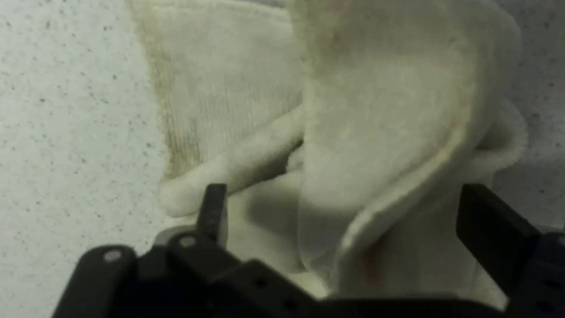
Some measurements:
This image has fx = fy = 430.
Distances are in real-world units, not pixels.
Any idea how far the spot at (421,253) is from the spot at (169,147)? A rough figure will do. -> 12 cm
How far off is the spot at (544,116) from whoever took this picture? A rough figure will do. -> 18 cm
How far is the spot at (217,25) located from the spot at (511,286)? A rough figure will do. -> 13 cm
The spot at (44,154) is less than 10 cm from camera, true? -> no
